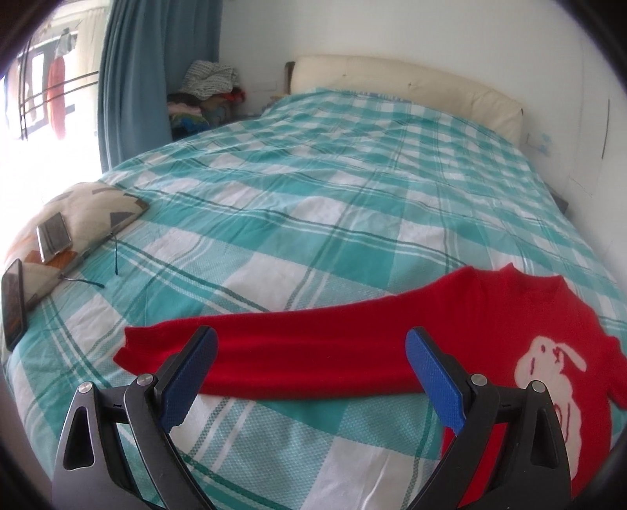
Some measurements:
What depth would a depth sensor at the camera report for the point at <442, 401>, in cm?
Roughly 6.8 centimeters from the viewpoint.
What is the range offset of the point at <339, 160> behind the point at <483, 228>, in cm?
Looks like 25.9 centimeters.
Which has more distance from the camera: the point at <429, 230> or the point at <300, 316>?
The more distant is the point at <429, 230>.
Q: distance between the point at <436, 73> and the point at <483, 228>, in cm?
Somewhere around 135.1 centimeters.
